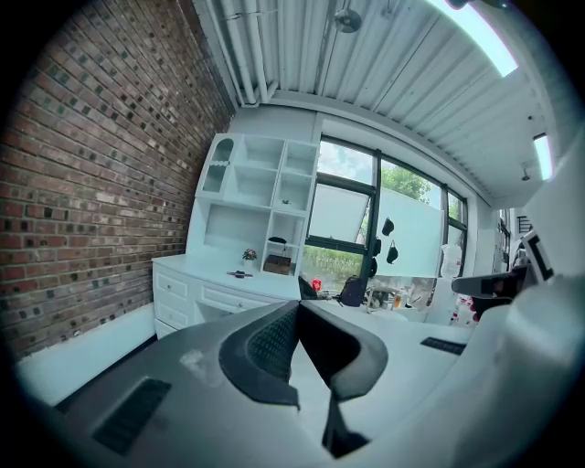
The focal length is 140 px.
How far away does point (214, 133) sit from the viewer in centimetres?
115.5

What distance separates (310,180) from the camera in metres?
1.109

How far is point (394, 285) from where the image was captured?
69.55 inches

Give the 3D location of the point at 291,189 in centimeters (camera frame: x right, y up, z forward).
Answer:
(-4.4, 42.6, 129.4)

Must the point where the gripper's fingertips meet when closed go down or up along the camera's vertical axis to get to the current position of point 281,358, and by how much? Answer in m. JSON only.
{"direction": "down", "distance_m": 0.033}

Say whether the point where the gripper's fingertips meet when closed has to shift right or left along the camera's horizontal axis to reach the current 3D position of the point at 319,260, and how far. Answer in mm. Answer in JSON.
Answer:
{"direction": "right", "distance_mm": 291}

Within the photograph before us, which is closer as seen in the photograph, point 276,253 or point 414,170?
point 276,253

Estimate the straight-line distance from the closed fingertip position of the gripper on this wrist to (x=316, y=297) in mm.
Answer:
1578

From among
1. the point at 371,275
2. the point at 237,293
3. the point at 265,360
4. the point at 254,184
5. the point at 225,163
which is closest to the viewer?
the point at 265,360

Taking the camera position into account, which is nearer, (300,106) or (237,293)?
(237,293)

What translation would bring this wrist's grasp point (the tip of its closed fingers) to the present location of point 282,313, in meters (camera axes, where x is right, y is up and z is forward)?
(-0.017, 0.000, -0.024)

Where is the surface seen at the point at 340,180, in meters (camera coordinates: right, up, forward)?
(0.581, 0.695, 1.686)

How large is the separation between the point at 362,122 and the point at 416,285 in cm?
245.1

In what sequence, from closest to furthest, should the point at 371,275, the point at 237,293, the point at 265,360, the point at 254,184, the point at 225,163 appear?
1. the point at 265,360
2. the point at 237,293
3. the point at 225,163
4. the point at 254,184
5. the point at 371,275

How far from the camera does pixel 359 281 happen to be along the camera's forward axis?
154.2cm

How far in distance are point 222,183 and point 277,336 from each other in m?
1.212

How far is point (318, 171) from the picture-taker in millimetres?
1718

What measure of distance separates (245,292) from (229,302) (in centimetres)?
11.5

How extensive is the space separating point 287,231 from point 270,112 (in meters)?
1.527

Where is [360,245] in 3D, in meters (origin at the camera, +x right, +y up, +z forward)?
(0.835, -0.148, 1.684)

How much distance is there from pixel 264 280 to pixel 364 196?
67.31 inches

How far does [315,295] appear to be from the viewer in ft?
4.992

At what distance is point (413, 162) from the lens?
165.9 cm

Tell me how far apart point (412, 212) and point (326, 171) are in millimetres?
1516

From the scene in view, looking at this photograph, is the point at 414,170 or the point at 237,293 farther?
the point at 414,170

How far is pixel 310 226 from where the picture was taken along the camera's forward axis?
1755mm

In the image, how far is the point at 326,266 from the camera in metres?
1.713
